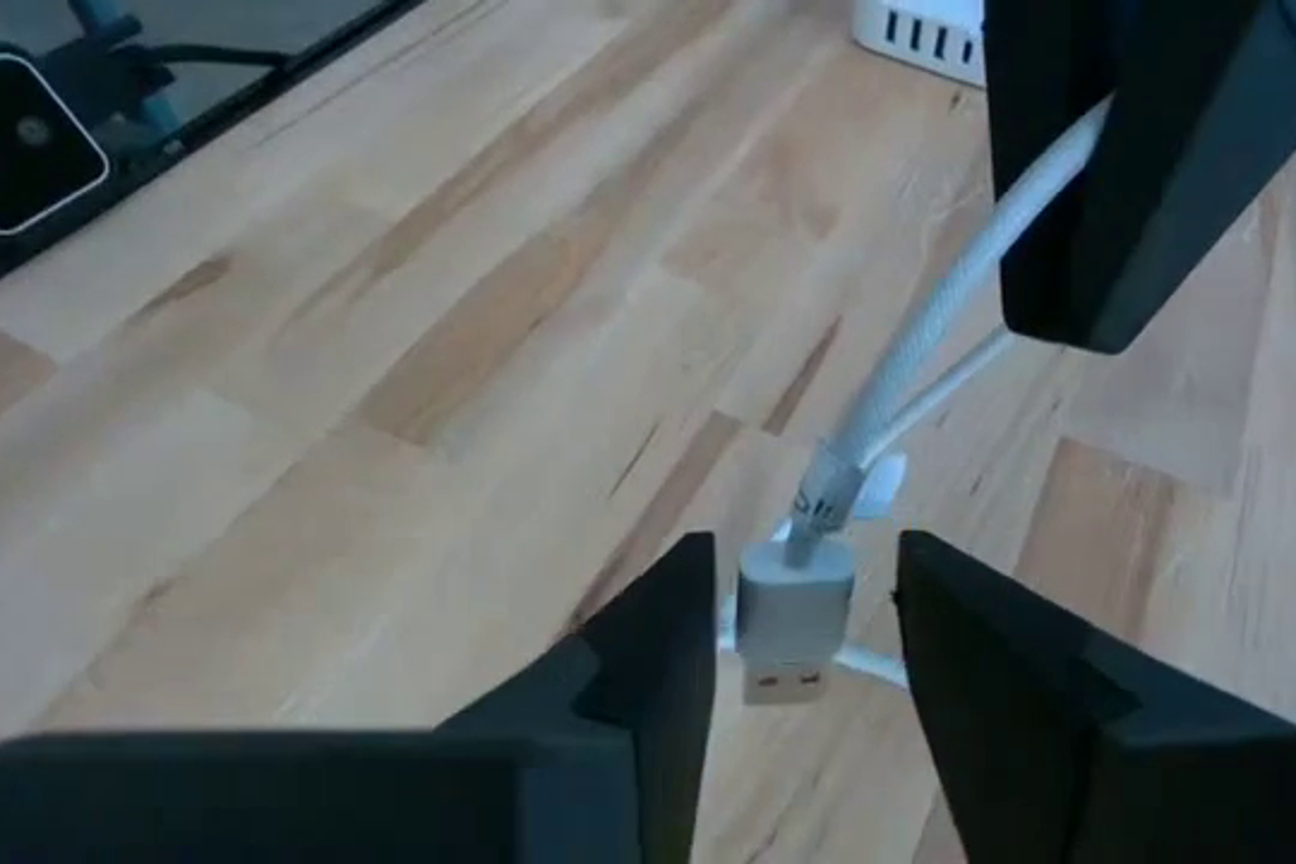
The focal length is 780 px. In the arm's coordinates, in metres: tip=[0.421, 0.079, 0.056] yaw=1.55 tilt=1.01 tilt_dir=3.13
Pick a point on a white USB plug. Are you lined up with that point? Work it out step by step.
White USB plug: at (793, 610)
Going straight down, the gripper lands at: (816, 567)
Offset right in the image ≈ -0.004 m
Offset up in the image ≈ -0.010 m
Image right, in the arm's axes = (cos(yaw), sin(yaw)) = (cos(1.55), sin(1.55)) = (0.021, 1.000)
Image up, in the arm's axes = (-sin(yaw), cos(yaw)) = (-1.000, 0.021)
Move = offset right × image right + offset up × image up = -0.004 × (0.021, 1.000) + (-0.010) × (-1.000, 0.021) = (0.010, -0.004) m
Target = tip + move = (0.421, 0.079) + (0.010, -0.004) = (0.431, 0.075) m
Distance to move = √(0.010² + (-0.004)²) = 0.011 m
Lined up (within 0.02 m)? 0.011 < 0.02, so yes
